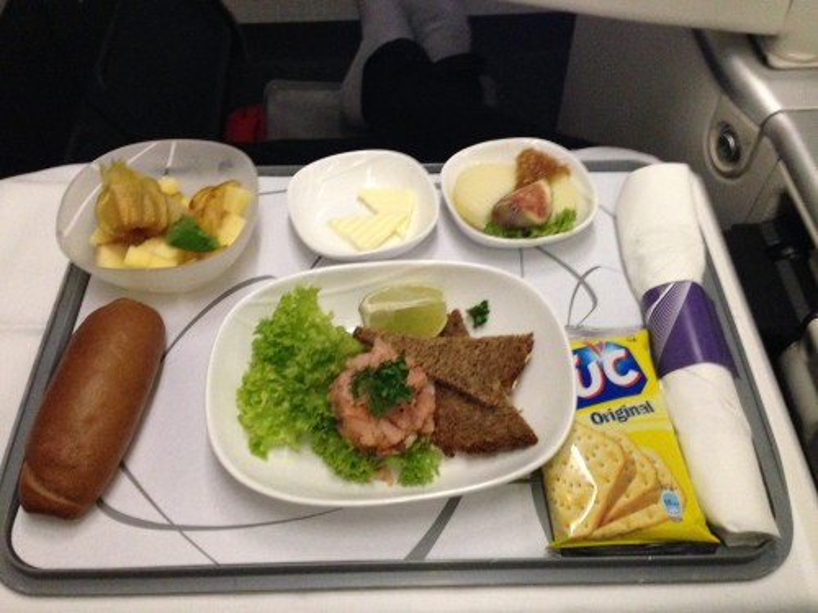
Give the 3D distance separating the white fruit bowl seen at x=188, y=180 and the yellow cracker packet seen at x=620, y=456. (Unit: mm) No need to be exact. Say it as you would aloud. three hundred seven millimetres
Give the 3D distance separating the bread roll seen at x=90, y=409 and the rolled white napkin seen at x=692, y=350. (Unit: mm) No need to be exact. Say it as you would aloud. three hundred nine millimetres
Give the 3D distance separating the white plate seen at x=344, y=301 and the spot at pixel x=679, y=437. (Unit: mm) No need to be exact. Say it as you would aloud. one hundred ninety-seven millimetres
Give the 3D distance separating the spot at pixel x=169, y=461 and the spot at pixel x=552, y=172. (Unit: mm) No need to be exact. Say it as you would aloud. two hundred eighty millimetres
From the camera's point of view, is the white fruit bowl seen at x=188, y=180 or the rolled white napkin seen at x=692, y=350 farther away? the white fruit bowl
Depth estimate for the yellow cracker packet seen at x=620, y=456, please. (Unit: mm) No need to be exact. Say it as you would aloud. five hundred sixteen millimetres
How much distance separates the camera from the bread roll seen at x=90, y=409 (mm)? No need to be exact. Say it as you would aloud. five hundred fifteen millimetres
